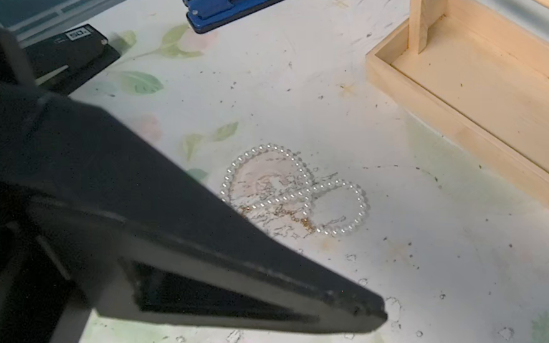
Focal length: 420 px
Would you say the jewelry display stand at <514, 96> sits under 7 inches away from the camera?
No.

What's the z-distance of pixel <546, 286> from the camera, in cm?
Looks like 32.5 centimeters.

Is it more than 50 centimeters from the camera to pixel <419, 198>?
No.

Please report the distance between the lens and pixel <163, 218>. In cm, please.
It's about 8.7 centimeters away.

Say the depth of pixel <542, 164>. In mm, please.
376 millimeters or so.

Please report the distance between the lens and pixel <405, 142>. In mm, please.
Pixel <405, 142> sits about 425 millimeters away.

